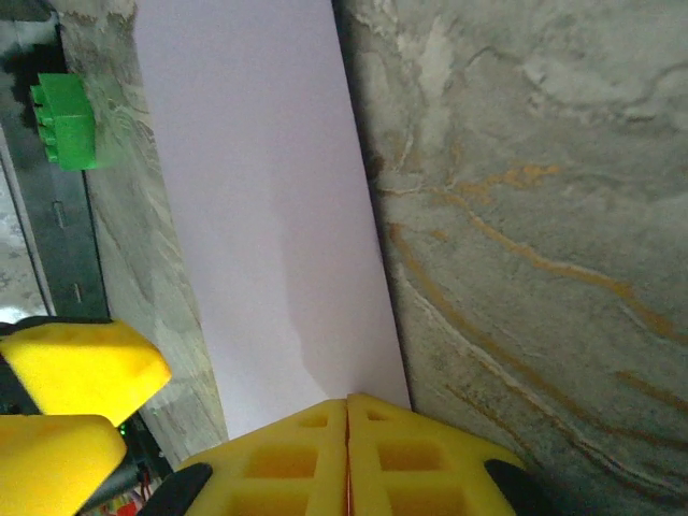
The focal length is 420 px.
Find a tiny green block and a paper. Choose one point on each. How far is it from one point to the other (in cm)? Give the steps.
Tiny green block: at (65, 120), depth ≈ 23.1 cm
Paper: at (258, 204), depth ≈ 10.9 cm
Offset across the image ≈ 14.7 cm
Depth offset = 23.1 − 10.9 = 12.2 cm
Total distance = √(offset across the image² + depth offset²) = √(14.7² + 12.2²) = 19.1 cm
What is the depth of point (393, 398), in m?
0.085
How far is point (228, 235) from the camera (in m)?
0.129
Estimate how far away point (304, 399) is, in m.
0.117
